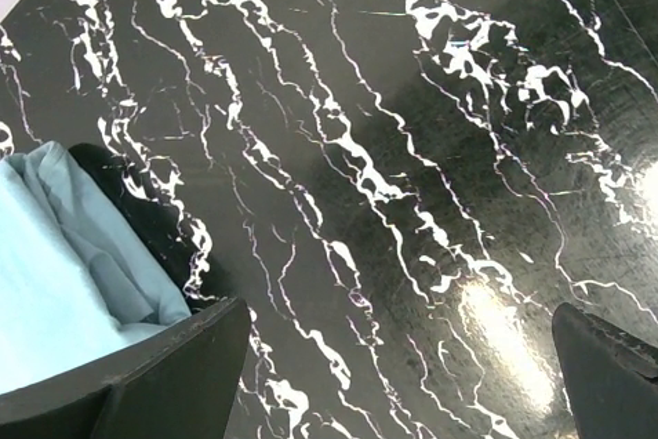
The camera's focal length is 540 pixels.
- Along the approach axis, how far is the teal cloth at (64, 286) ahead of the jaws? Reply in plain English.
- Looking down the gripper's axis, the fingertips are behind the teal cloth at (64, 286) by 14.9 cm.
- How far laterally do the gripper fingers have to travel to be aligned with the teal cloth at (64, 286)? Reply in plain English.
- The left/right gap between the gripper fingers and the teal cloth at (64, 286) measures 25.4 cm to the left.
